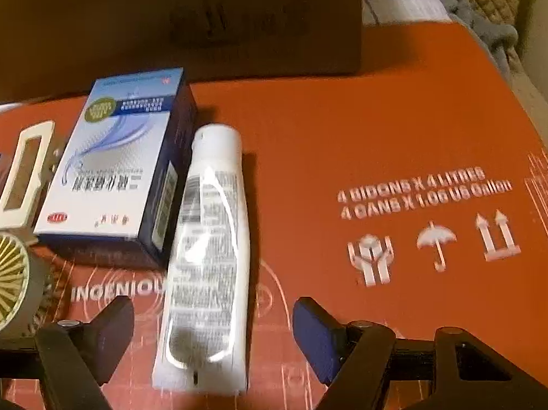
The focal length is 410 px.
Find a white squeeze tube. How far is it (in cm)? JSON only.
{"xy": [202, 336], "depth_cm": 18.9}
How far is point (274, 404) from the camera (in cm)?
17.0
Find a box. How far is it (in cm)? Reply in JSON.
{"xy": [108, 212], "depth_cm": 19.9}
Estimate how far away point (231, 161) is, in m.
0.219
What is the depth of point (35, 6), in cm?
24.1
